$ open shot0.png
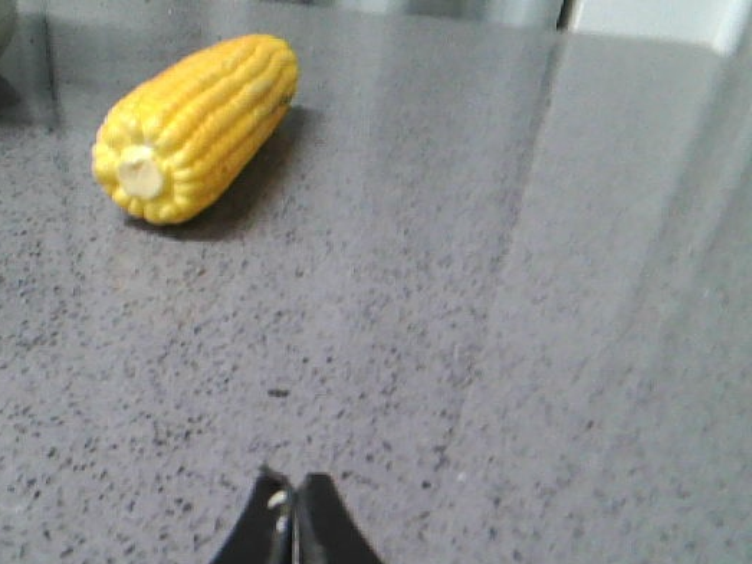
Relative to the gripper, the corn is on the left.
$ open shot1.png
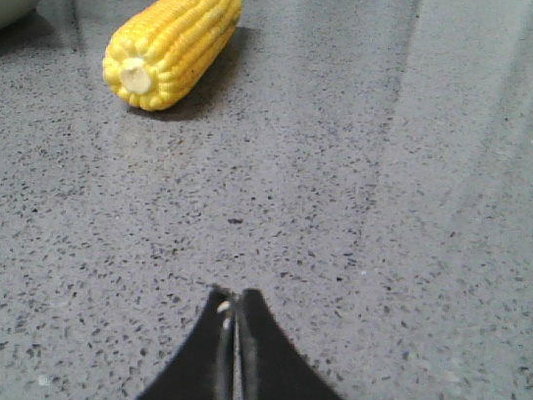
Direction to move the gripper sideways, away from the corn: right.
